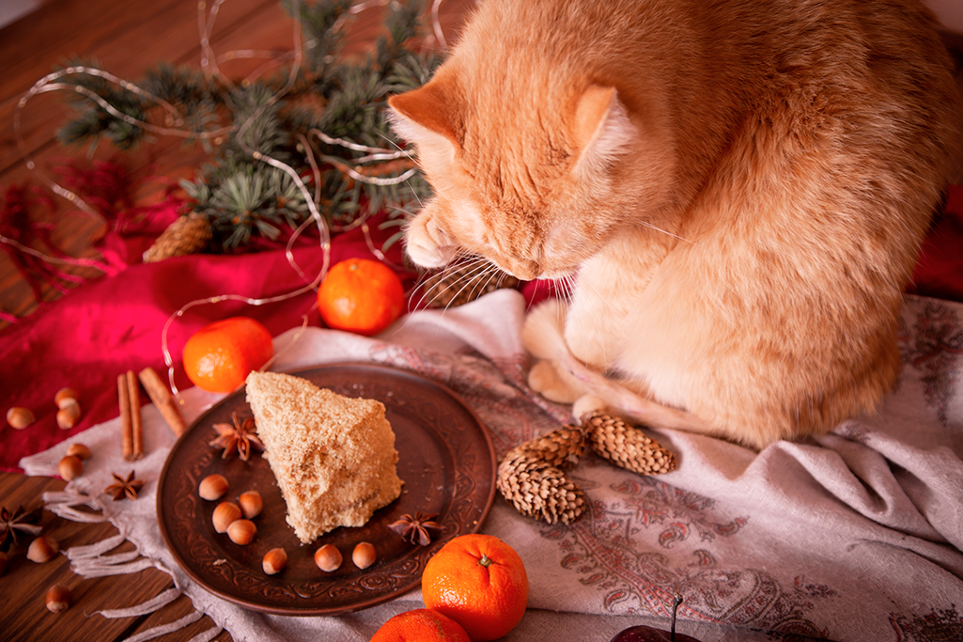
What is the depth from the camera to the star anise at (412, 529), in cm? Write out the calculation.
Edges: (389, 527), (443, 527)
Physical span across the line of sight ≈ 3.2 cm
Span in the image = 443 - 389 = 54 px
Focal length ≈ 980 px
Distance = focal length × physical span / span in the image = 980 × 3.2 / 54 = 58.1 cm
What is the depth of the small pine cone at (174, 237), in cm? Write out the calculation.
Edges: (142, 254), (211, 227)
Physical span across the line of sight ≈ 5.7 cm
Span in the image = √((211 - 142)² + (254 - 227)²) = 74 px
Distance = focal length × physical span / span in the image = 980 × 5.7 / 74 = 75.5 cm
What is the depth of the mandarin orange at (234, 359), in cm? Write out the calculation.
Edges: (192, 382), (259, 322)
Physical span across the line of sight ≈ 6.1 cm
Span in the image = √((259 - 192)² + (382 - 322)²) = 90 px
Distance = focal length × physical span / span in the image = 980 × 6.1 / 90 = 66.4 cm
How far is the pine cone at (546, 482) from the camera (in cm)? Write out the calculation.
Edges: (499, 466), (585, 509)
Physical span across the line of sight ≈ 5.9 cm
Span in the image = √((585 - 499)² + (509 - 466)²) = 96 px
Distance = focal length × physical span / span in the image = 980 × 5.9 / 96 = 60.2 cm
